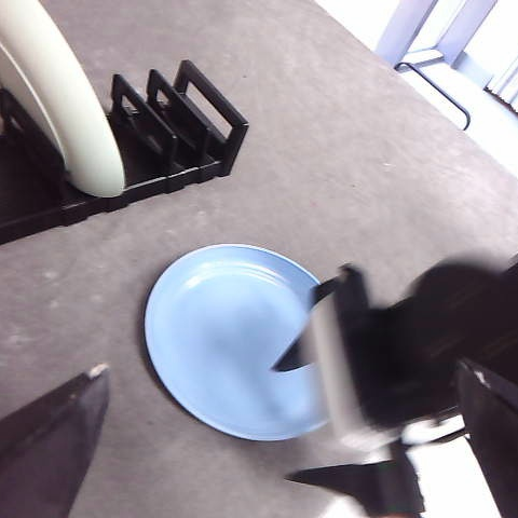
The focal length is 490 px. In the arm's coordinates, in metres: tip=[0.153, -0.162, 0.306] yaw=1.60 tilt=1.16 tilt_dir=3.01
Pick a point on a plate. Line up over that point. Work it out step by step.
Plate: pixel (216, 325)
Going straight down, the gripper lands: below the picture
Gap right in the picture ≈ 0.029 m
Gap up in the picture ≈ 0.213 m
Picture right, in the arm's axes = (cos(yaw), sin(yaw)) = (cos(1.60), sin(1.60)) = (-0.029, 1.000)
Picture up, in the arm's axes = (-sin(yaw), cos(yaw)) = (-1.000, -0.029)
Move = gap right * picture right + gap up * picture up = 0.029 * (-0.029, 1.000) + 0.213 * (-1.000, -0.029) = (-0.214, 0.023) m
New position = tip + move = (0.153, -0.162) + (-0.214, 0.023) = (-0.061, -0.139) m
Distance to move = sqrt((-0.214)^2 + 0.023^2) = 0.215 m
Lined up already (within 0.02 m)? 0.215 >= 0.02, so no
